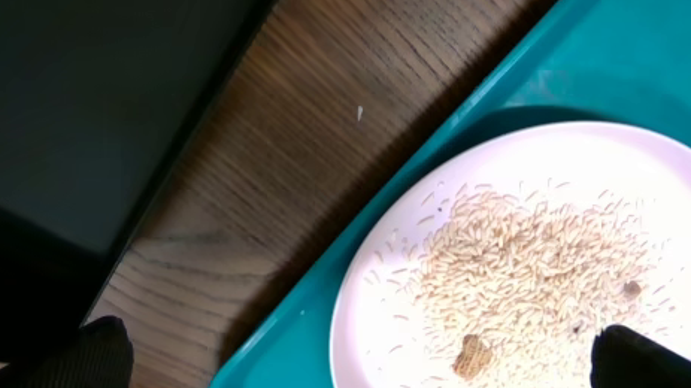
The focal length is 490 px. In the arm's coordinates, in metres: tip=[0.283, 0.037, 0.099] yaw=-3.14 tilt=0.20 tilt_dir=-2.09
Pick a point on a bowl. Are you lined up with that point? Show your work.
Bowl: at (593, 157)
Going straight down, the gripper lands at: (337, 181)
Gap right in the image: about 0.100 m
Gap up in the image: about 0.013 m
Image right, in the arm's axes = (cos(yaw), sin(yaw)) = (cos(-3.14), sin(-3.14)) = (-1.000, -0.002)
Image up, in the arm's axes = (-sin(yaw), cos(yaw)) = (0.002, -1.000)
Move = gap right * image right + gap up * image up = 0.100 * (-1.000, -0.002) + 0.013 * (0.002, -1.000) = (-0.100, -0.013) m
Target = tip + move = (0.283, 0.037) + (-0.100, -0.013) = (0.183, 0.024) m
Distance to move = sqrt((-0.100)^2 + (-0.013)^2) = 0.101 m
Lined up (within 0.02 m)? 0.101 >= 0.02, so no
